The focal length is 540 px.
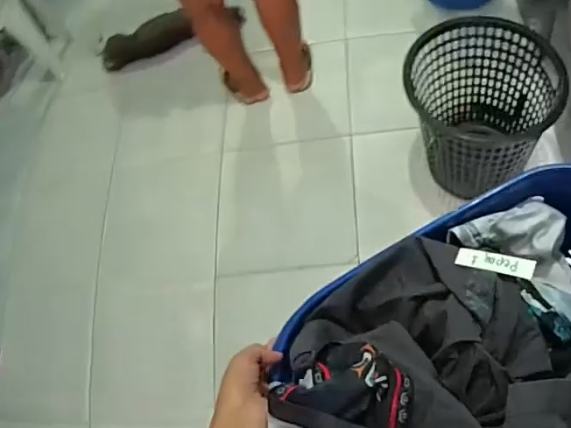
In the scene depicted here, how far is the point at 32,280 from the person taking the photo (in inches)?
66.69

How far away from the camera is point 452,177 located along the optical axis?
1319 millimetres

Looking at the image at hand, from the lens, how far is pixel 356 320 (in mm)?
548

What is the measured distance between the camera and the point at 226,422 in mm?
439

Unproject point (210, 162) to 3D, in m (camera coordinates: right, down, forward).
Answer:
(-0.240, -0.165, 1.704)

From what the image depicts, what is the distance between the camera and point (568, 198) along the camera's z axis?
0.543m

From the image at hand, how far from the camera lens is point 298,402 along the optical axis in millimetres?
429

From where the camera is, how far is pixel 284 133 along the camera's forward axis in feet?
5.463

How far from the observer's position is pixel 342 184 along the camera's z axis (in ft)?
5.011

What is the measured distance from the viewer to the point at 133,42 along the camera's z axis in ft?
6.404
